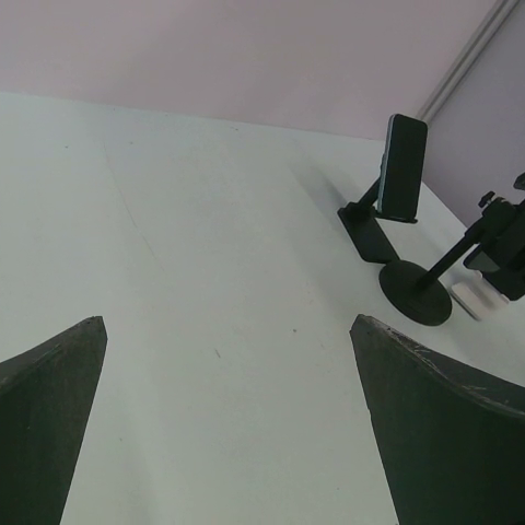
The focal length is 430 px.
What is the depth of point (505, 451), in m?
0.07
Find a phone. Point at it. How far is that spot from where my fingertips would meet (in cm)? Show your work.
Where the fingertips would meet: at (227, 316), depth ~ 14.9 cm
Phone: at (407, 133), depth ~ 61.4 cm
Ahead = object depth - fingertip depth = 61.4 - 14.9 = 46.5 cm
Right of the fingertips ~ 25.5 cm
Down from the fingertips ~ -20.9 cm
Total distance = sqrt(ahead**2 + right**2 + down**2) = sqrt(46.5**2 + 25.5**2 + (-20.9)**2) = 57.0 cm
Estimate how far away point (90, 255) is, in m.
0.46
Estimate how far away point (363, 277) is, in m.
0.61
